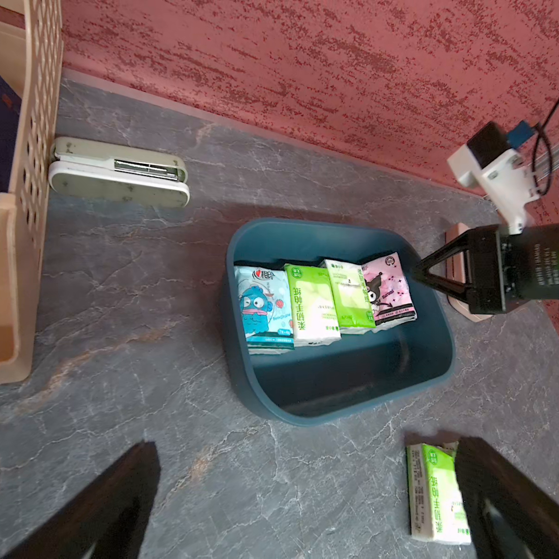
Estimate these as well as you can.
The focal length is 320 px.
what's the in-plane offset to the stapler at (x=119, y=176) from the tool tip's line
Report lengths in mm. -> left: 158 and up: 40
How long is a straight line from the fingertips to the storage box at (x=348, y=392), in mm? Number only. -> 234
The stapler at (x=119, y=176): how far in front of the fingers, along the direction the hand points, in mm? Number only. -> 209
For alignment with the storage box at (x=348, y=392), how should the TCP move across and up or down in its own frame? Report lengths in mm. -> right: 41 and down: 153
